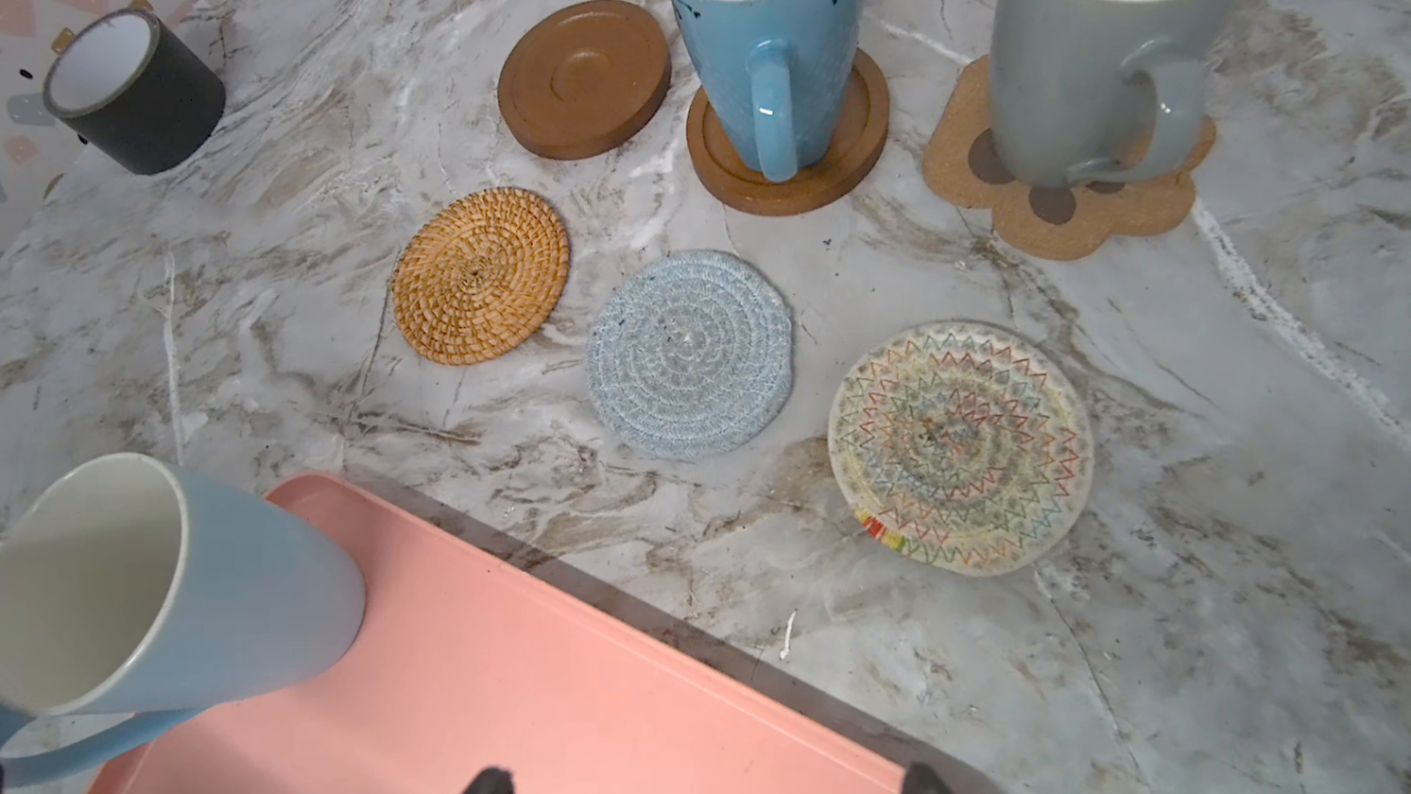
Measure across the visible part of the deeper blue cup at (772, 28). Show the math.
Real span: about 7.2 cm
Edges: (681, 28), (857, 28)
Span in pixels = 857 - 681 = 176 px
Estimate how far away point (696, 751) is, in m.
0.255
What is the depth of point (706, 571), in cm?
28.1
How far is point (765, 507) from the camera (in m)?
0.285
